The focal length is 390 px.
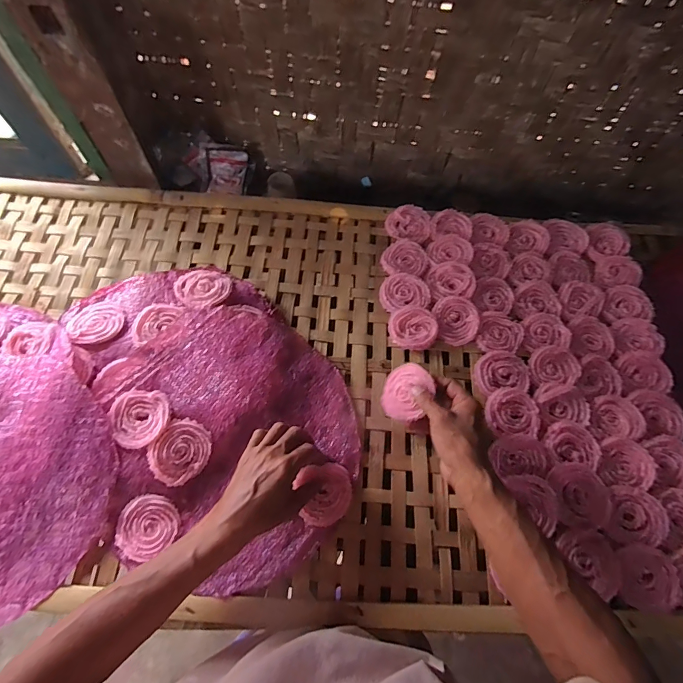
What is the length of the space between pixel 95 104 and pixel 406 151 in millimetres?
538

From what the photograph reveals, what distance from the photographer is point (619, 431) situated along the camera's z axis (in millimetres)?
527

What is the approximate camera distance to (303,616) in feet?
1.43

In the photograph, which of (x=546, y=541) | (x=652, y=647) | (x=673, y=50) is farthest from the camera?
(x=652, y=647)

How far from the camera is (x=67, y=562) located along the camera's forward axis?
0.44 m

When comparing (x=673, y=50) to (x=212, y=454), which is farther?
(x=673, y=50)

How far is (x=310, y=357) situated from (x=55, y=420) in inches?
12.78

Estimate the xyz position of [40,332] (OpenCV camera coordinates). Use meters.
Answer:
(-0.425, -0.013, 0.546)

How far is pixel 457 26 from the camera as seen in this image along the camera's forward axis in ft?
1.82

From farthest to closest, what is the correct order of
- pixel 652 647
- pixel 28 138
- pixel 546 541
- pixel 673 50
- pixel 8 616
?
1. pixel 652 647
2. pixel 28 138
3. pixel 673 50
4. pixel 8 616
5. pixel 546 541

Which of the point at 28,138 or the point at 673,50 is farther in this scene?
the point at 28,138

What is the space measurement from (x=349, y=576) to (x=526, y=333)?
416 mm

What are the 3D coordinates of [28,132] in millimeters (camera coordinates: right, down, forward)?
(-564, -377, 698)

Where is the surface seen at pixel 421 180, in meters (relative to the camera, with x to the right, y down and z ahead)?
(0.168, -0.336, 0.808)

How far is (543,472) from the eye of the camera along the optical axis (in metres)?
0.50

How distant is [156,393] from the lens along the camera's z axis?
19.94 inches

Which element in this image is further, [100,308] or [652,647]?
[652,647]

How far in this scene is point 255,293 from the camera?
1.945ft

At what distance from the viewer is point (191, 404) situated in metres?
0.51

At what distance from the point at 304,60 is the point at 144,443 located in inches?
24.48

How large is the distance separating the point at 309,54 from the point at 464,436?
61.6 cm

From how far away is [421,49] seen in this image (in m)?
0.58

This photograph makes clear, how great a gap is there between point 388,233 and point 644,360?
0.43m
